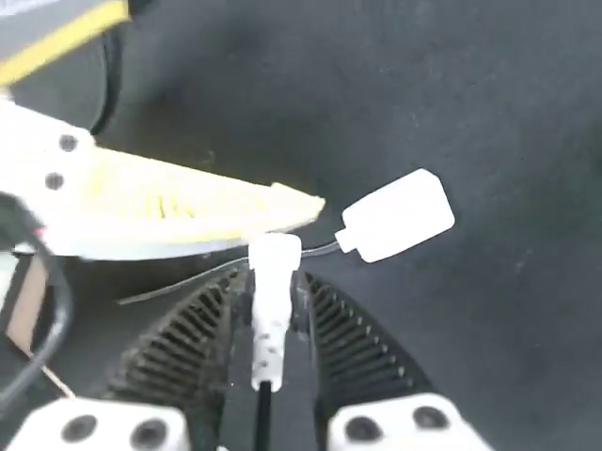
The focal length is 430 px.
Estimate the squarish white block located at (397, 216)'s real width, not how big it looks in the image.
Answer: 1.3 in
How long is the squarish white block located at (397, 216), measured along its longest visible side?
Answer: 2.3 in
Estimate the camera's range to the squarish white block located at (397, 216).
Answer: 8.4 in
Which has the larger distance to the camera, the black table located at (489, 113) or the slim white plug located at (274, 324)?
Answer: the black table
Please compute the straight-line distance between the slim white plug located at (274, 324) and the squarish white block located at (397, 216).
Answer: 4.3 in
